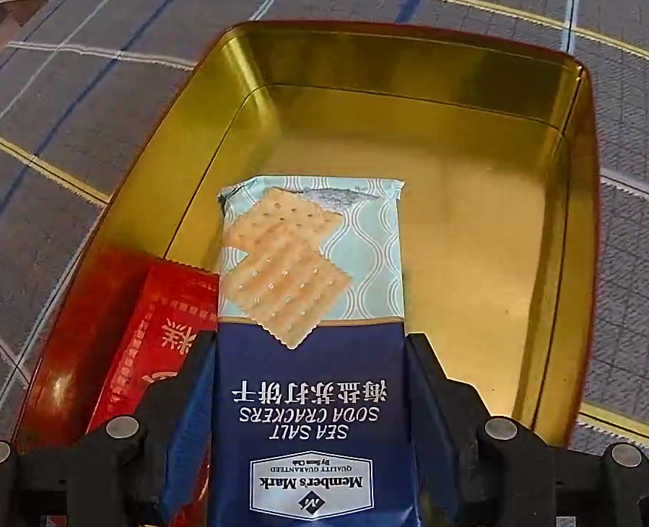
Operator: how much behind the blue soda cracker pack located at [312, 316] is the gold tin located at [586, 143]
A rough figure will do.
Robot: about 3cm
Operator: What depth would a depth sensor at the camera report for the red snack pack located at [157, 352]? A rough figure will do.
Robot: about 17cm
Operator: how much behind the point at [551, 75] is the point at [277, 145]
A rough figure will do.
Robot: about 6cm
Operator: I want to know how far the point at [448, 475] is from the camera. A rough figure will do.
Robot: about 8cm
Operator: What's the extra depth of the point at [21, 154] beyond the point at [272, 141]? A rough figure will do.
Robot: about 5cm
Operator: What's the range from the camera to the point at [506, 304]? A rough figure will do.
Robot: about 17cm
